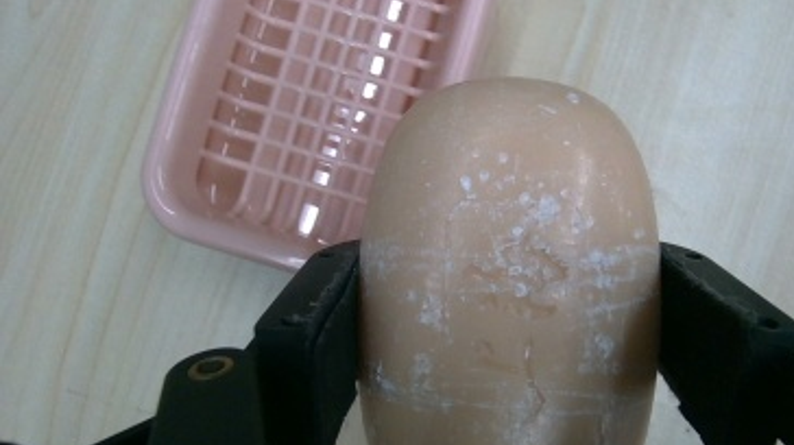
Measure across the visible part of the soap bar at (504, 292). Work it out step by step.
True size ≈ 5.2 cm
Opposite edges: (363, 292), (657, 292)
Size in pixels = 657 − 363 = 294 px
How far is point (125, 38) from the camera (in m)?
0.172
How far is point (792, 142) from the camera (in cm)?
17.1
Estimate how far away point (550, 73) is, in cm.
17.1
